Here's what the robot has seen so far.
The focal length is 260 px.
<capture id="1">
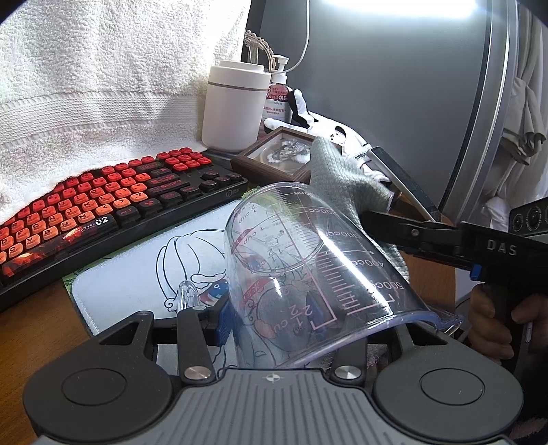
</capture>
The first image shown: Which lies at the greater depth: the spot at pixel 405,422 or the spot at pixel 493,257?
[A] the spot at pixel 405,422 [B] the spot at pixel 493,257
B
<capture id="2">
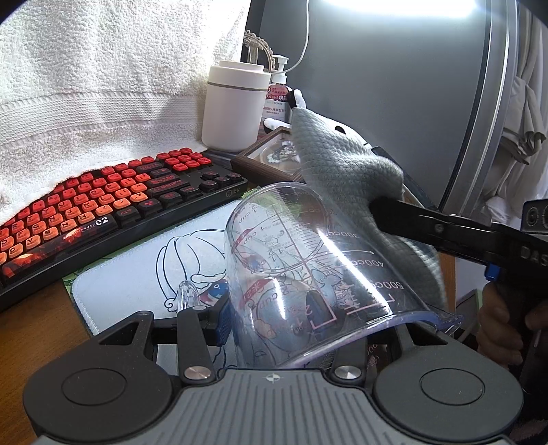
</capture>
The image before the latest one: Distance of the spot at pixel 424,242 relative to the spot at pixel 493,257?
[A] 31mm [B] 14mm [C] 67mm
C
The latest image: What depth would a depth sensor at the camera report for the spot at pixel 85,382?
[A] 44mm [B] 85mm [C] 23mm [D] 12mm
A
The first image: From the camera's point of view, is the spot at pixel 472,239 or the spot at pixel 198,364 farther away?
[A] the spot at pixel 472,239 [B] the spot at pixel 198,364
A
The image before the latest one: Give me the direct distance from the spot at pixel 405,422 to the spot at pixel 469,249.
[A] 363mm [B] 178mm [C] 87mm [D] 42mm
B
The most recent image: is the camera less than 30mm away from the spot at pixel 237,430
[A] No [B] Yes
A
